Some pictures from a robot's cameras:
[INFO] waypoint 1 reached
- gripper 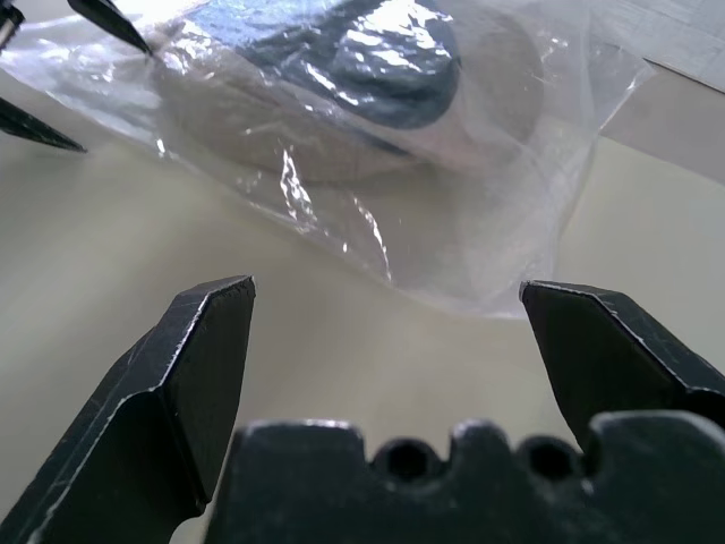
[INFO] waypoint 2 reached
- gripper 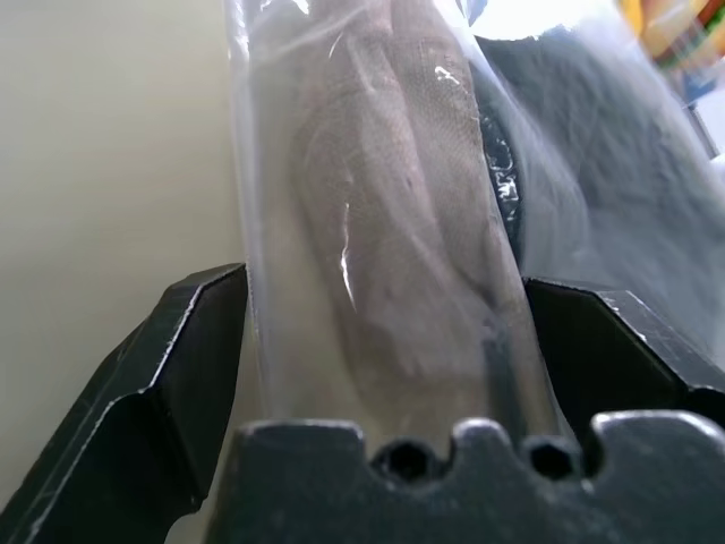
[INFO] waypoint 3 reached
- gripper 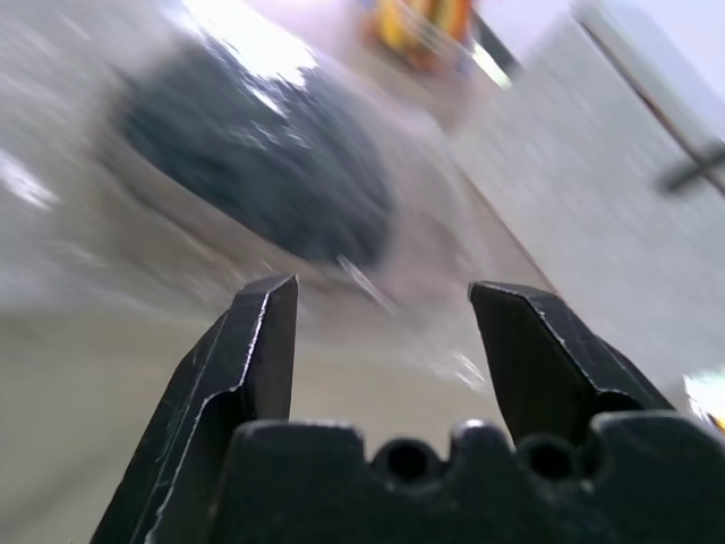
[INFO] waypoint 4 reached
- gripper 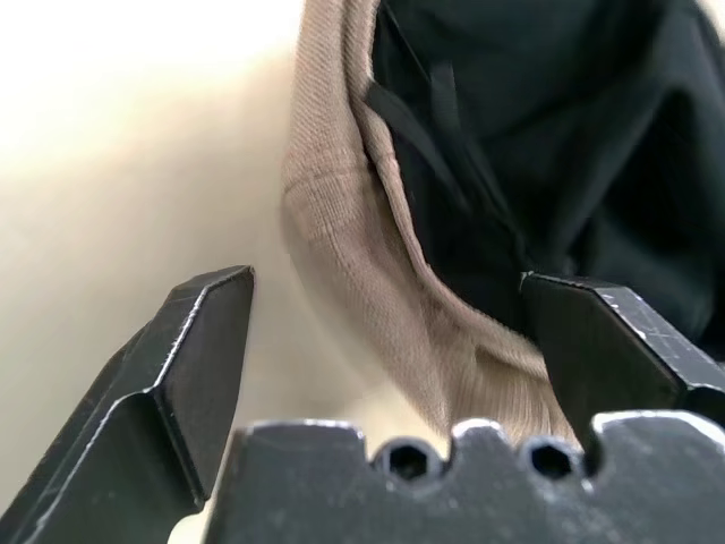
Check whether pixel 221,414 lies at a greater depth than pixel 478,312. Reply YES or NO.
NO
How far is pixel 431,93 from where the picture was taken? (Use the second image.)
105 mm
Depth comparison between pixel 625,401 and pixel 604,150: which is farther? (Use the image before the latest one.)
pixel 604,150
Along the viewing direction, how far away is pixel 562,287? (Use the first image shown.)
87 mm
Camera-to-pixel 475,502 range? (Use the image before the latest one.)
51 mm
